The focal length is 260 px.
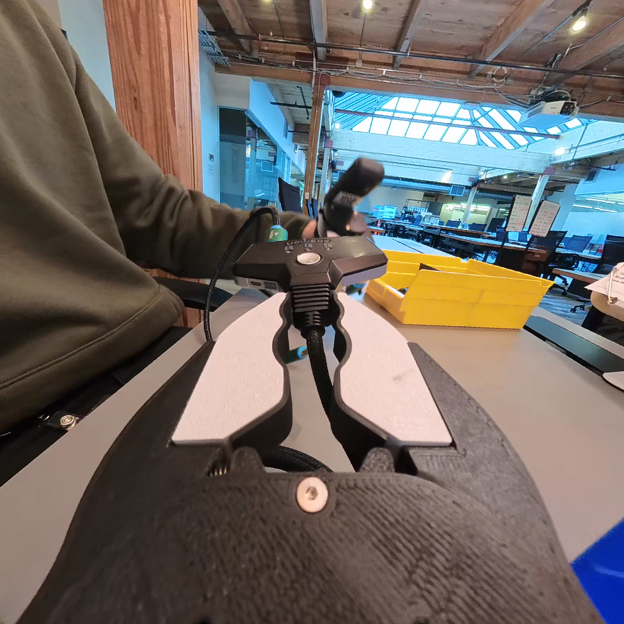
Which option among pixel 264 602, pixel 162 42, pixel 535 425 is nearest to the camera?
pixel 264 602

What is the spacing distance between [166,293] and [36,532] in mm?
282

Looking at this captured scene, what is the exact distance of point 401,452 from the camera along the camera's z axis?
63 mm

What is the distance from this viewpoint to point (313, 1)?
3.14m

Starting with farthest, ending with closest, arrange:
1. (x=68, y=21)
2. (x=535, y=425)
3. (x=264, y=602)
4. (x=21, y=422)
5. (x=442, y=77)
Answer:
(x=442, y=77) > (x=68, y=21) > (x=535, y=425) > (x=21, y=422) > (x=264, y=602)

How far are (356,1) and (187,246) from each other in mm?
4984

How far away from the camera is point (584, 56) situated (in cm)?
357.5

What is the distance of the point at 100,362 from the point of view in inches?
10.28

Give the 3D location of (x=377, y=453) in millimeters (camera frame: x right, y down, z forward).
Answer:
(15, 33, 60)

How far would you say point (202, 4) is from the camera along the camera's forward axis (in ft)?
11.69

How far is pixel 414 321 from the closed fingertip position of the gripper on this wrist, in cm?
37.2

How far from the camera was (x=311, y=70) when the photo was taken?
14.389 feet

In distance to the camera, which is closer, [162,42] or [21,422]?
[21,422]

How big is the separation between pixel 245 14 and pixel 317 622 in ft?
19.45

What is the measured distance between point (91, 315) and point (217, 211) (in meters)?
0.25

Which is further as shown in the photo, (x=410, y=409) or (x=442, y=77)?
(x=442, y=77)

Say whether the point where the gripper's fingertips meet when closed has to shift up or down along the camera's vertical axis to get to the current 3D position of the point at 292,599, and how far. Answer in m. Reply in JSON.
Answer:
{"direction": "down", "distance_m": 0.050}

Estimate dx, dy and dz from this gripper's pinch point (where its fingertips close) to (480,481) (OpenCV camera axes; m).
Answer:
(0.036, 0.044, -0.089)

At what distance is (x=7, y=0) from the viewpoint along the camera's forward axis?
228mm

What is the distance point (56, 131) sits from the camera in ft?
0.85

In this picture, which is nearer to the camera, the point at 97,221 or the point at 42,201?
the point at 42,201

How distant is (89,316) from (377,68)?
5.88m

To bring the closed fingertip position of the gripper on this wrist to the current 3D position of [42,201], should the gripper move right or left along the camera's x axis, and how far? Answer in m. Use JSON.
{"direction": "left", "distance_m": 0.237}

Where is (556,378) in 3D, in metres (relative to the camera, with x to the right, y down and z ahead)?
(0.335, 0.091, 0.358)

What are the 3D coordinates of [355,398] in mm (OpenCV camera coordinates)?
(12, 24, 74)

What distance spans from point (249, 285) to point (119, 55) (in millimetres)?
984

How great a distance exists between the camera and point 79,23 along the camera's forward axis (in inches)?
91.88
